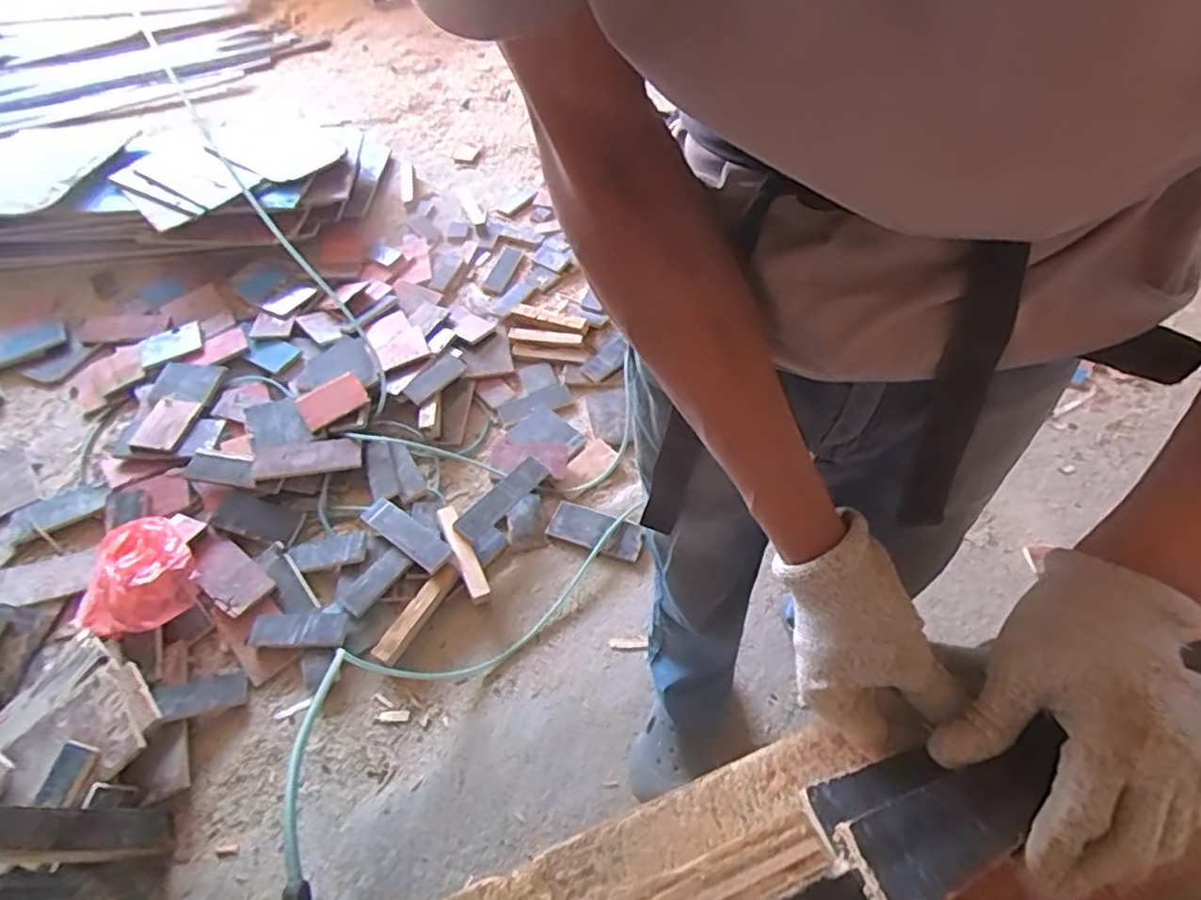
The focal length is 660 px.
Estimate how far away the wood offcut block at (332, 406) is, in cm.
150.1
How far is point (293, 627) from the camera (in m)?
1.212
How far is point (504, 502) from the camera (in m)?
1.356
